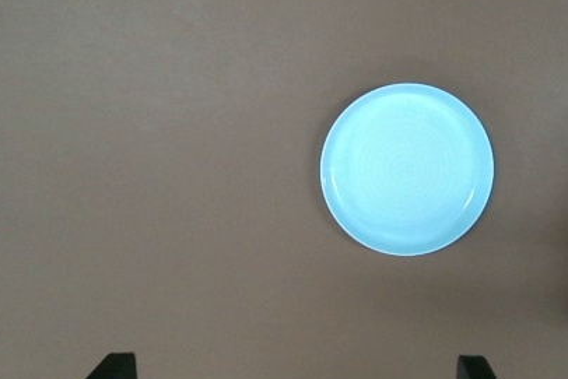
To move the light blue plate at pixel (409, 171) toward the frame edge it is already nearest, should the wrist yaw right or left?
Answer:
left
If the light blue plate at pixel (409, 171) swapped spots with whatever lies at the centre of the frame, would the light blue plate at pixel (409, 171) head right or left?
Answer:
left
